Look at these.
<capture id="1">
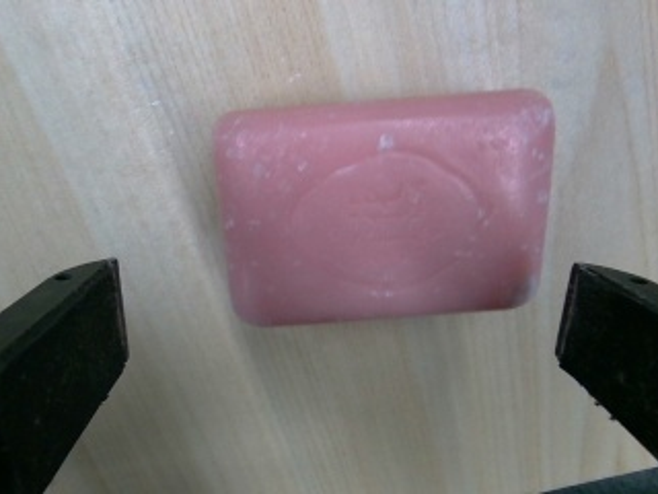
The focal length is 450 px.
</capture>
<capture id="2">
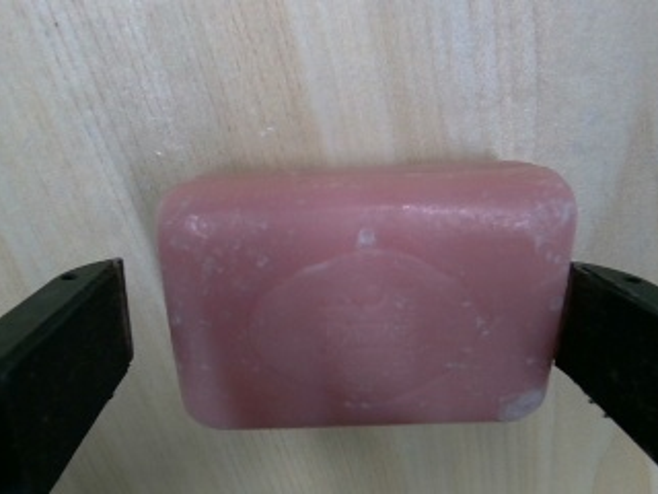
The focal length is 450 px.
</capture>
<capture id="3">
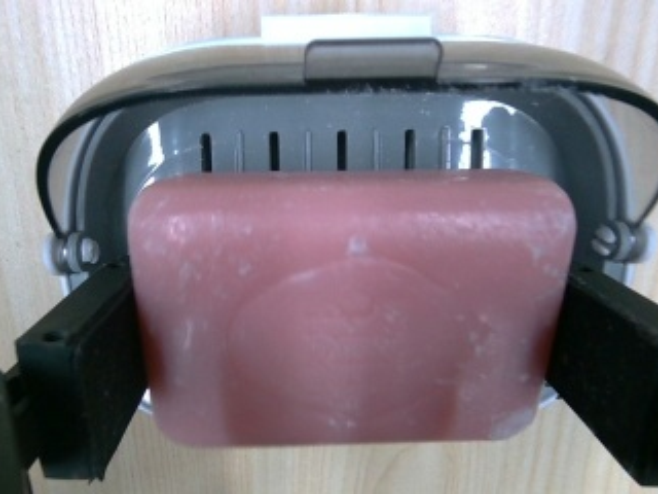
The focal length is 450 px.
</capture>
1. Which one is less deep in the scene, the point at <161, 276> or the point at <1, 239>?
point at <161, 276>
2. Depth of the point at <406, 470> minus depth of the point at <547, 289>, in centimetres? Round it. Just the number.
10
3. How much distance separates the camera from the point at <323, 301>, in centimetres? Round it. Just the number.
8
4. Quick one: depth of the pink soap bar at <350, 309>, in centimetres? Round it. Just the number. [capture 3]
8
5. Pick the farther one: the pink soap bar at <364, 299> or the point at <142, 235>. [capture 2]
point at <142, 235>
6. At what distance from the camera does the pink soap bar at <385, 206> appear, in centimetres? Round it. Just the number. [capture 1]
10
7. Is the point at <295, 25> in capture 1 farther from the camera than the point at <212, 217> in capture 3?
yes
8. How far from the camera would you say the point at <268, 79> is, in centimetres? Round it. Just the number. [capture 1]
12
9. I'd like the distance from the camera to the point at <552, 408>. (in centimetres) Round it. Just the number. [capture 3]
17
